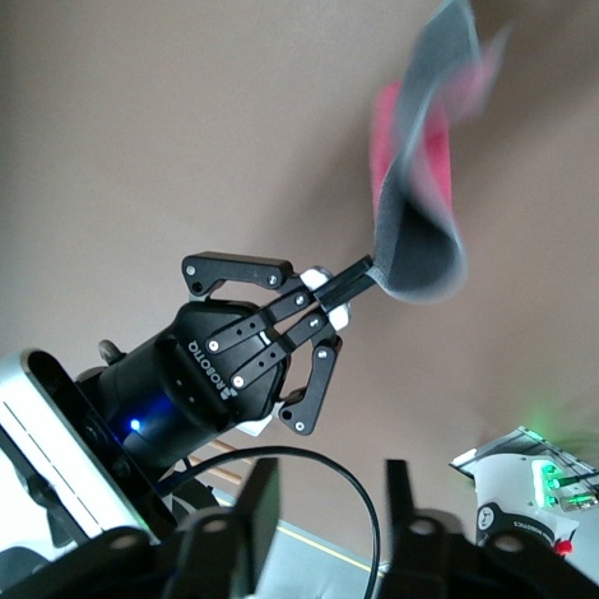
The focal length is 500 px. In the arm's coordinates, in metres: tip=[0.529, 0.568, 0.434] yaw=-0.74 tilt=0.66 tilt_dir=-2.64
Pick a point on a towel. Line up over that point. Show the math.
Towel: at (421, 193)
Spot straight below the gripper: (419, 207)
Gap right in the image ≈ 0.000 m
Gap up in the image ≈ 0.008 m
Image right, in the arm's axes = (cos(yaw), sin(yaw)) = (cos(-0.74), sin(-0.74)) = (0.738, -0.674)
Image up, in the arm's axes = (-sin(yaw), cos(yaw)) = (0.674, 0.738)
Move = gap right × image right + gap up × image up = 0.000 × (0.738, -0.674) + 0.008 × (0.674, 0.738) = (0.005, 0.006) m
Target = tip + move = (0.529, 0.568) + (0.005, 0.006) = (0.534, 0.574) m
Distance to move = √(0.005² + 0.006²) = 0.008 m
Lined up before moving (within 0.02 m)? 0.008 < 0.02, so yes
